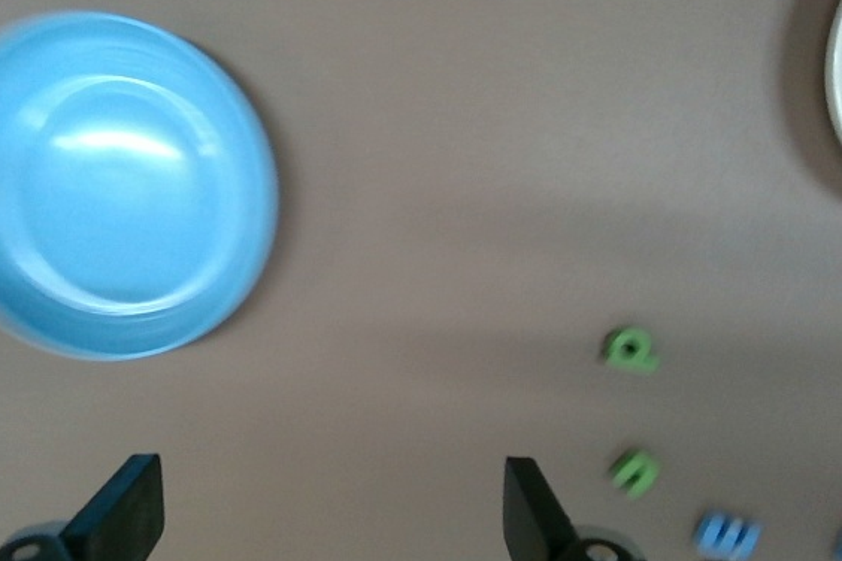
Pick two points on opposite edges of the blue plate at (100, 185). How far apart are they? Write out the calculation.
Real size ≈ 20.2 cm
Edges: (98, 14), (98, 358)
Size in pixels = 358 − 14 = 344 px
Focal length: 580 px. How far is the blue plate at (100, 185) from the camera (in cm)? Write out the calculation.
Depth = focal length × real size / size in pixels = 580 × 20.2 / 344 = 34.1 cm
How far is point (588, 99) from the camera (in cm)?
34.8
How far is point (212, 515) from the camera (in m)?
0.401
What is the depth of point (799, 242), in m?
0.363
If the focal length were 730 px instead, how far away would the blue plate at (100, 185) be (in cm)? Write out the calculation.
Depth = focal length × real size / size in pixels = 730 × 20.2 / 344 = 42.9 cm
